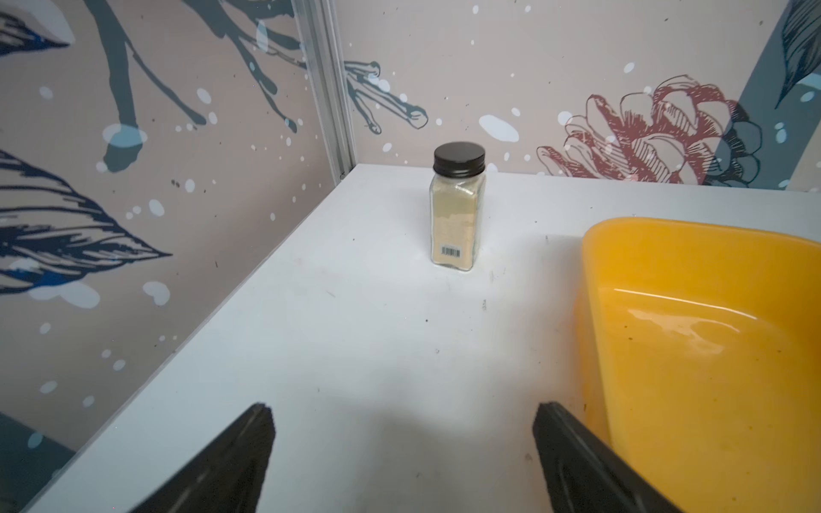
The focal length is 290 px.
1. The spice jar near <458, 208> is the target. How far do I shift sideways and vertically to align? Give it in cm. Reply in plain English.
4.4 centimetres to the right and 0.8 centimetres up should do it.
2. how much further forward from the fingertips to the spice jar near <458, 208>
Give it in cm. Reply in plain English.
Around 17.0 centimetres to go.
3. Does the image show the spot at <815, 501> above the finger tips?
No.
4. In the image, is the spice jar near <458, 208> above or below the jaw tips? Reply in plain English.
The spice jar near <458, 208> appears above the jaw tips in the image.
